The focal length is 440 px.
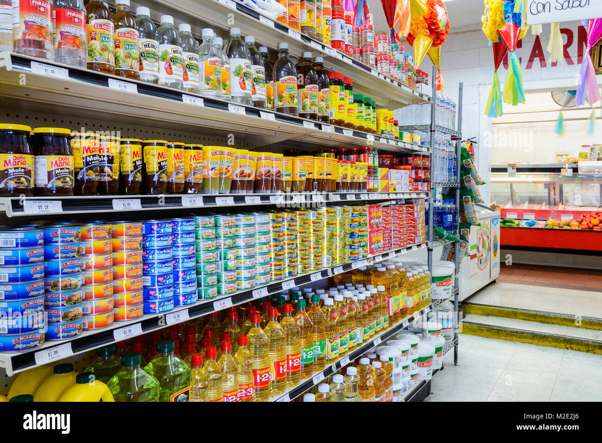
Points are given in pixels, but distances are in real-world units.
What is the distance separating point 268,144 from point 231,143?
27 centimetres

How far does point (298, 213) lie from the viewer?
2.36m

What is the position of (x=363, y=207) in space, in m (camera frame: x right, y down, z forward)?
(0.42, -0.09, 2.94)

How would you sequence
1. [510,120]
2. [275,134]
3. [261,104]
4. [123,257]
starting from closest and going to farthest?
[123,257]
[261,104]
[275,134]
[510,120]

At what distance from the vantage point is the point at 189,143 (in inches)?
93.7

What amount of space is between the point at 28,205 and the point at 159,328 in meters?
0.61

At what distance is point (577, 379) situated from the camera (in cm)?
401

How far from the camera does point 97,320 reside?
139 centimetres

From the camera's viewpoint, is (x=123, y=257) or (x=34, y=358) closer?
(x=34, y=358)

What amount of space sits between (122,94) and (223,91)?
0.46 metres

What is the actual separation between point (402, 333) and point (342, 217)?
149 centimetres

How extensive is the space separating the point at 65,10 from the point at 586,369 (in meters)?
5.03

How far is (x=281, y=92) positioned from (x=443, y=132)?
8.10 ft

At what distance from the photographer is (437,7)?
3889mm

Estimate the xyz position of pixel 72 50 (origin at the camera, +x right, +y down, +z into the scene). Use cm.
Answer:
(-68, -51, 129)

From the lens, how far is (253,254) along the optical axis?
2.02 metres

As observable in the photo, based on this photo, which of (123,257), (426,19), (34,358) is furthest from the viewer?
(426,19)

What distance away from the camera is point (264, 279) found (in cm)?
209

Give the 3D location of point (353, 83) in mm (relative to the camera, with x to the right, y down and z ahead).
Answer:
(394, -1046, 3299)

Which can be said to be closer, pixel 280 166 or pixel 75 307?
pixel 75 307

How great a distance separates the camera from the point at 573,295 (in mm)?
6141

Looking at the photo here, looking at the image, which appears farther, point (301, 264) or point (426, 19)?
point (426, 19)

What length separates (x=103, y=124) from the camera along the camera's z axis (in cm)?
195
